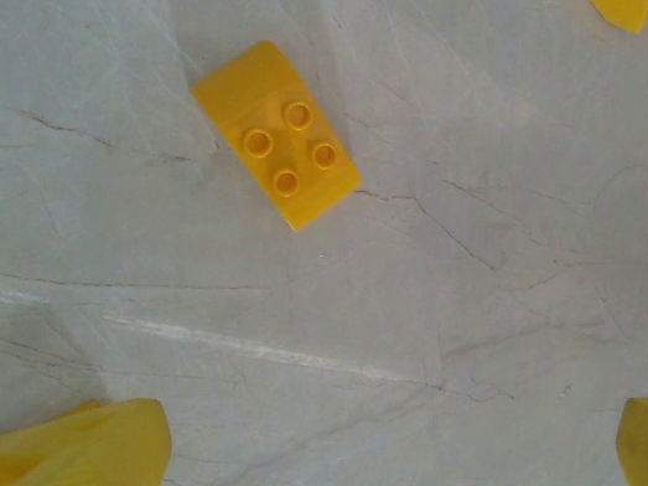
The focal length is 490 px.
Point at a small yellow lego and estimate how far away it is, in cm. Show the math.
Location: (257, 98)
Edges: (230, 63), (331, 206)
Apparent size = √((331 - 230)² + (206 - 63)²) = 175 px
True size ≈ 6.0 cm
Depth = focal length · true size / apparent size = 490 · 6.0 / 175 = 16.8 cm
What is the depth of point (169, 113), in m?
0.164
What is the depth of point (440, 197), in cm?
21.5
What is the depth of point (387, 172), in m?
0.202
